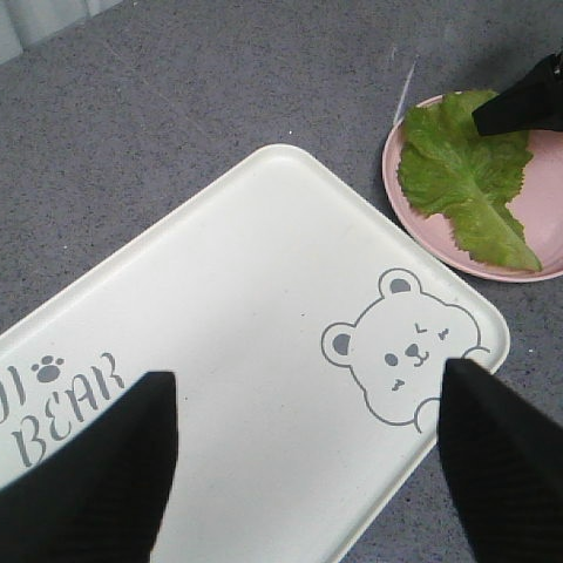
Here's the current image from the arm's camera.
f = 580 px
Question: Would the hand remain short of the tray at (304, 325) following a 7 inches forward move along its axis? (Y/N)
Answer: Y

Question: What is the lateral distance, with direction, from the gripper tips to the bear drawing, in inches? No need to be exact.
Answer: right: 3

Question: Going 20 inches along the direction the fingers point: short of the bear drawing still? (Y/N)
Answer: N

